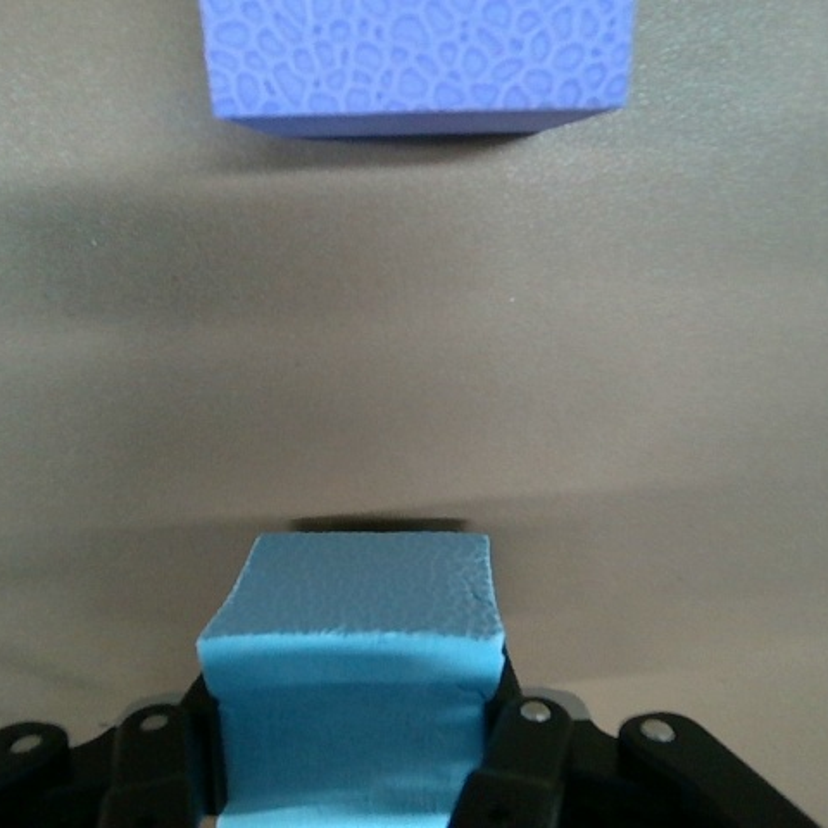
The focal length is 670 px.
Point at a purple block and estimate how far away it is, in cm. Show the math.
Pixel: (420, 62)
Edge pixels: (207, 69), (630, 69)
Size in pixels = 630 - 207 = 423 px
Physical size: about 5.4 cm
Distance from the camera = focal length * physical size / size in pixels = 670 * 5.4 / 423 = 8.6 cm
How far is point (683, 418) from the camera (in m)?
0.166
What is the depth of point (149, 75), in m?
0.138
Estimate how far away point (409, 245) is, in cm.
15.1
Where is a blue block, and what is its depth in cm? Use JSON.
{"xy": [354, 664], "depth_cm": 12.6}
